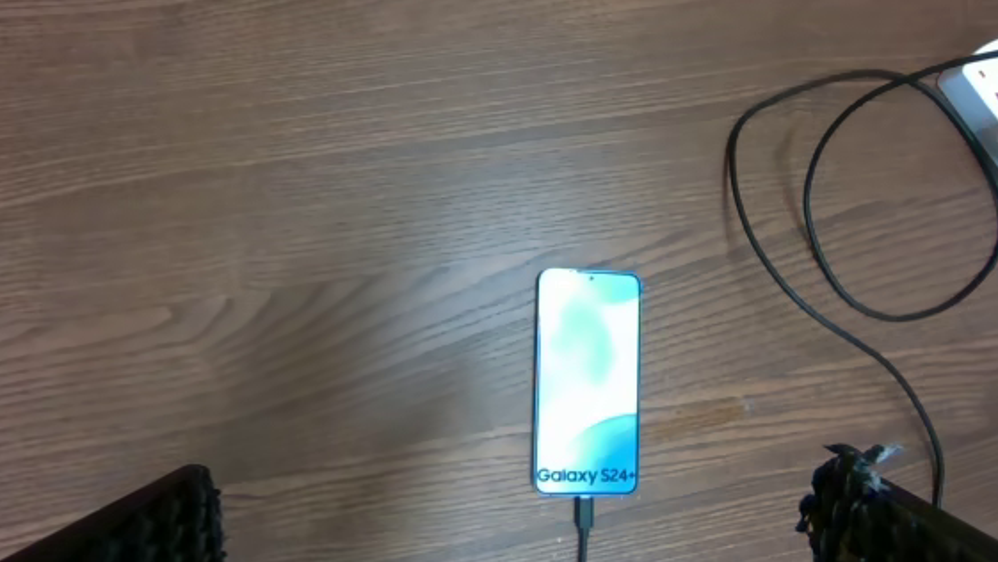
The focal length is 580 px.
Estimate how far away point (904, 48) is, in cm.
48.0
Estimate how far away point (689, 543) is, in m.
0.42
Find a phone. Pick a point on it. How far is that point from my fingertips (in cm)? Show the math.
Where the fingertips would meet: pixel (493, 497), depth ≈ 9.5 cm
Phone: pixel (587, 369), depth ≈ 41.2 cm
Ahead = object depth − fingertip depth = 41.2 − 9.5 = 31.7 cm
Right of the fingertips ≈ 6.4 cm
Down from the fingertips ≈ 2.1 cm
Distance = √(ahead² + right² + down²) = √(31.7² + 6.4² + 2.1²) = 32.4 cm
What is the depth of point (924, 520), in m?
0.07
